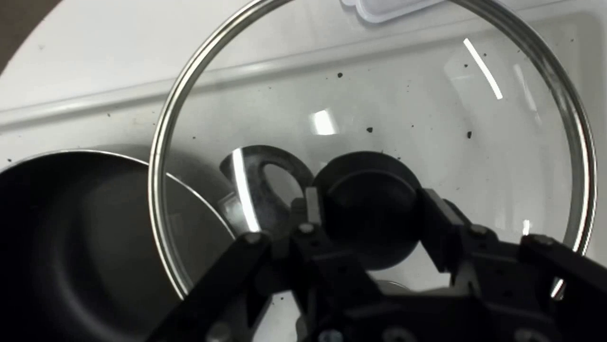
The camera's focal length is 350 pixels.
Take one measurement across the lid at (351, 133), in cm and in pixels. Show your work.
Actual span ≈ 24.3 cm
Edges: (151, 155), (584, 108)
Span in the image = √((584 - 151)² + (155 - 108)²) = 436 px
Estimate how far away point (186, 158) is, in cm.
35.7
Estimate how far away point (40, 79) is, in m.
0.346
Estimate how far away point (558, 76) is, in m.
0.186
